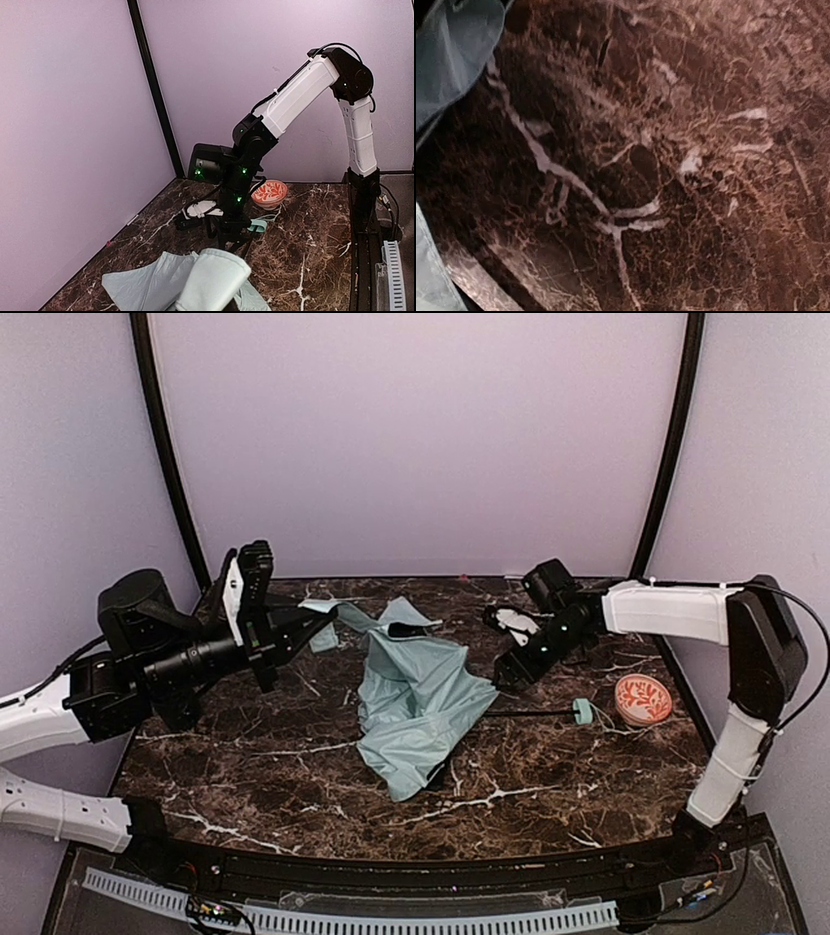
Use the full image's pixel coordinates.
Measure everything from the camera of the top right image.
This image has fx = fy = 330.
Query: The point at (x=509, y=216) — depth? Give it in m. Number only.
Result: 0.153
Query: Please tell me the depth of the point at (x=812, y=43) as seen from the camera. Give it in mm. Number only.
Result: 171
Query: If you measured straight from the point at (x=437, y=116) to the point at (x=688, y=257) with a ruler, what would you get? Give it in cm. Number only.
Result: 14.4
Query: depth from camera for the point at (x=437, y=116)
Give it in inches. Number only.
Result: 5.9
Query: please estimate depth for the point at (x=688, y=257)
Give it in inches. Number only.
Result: 6.2
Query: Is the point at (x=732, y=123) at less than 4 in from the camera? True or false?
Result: False
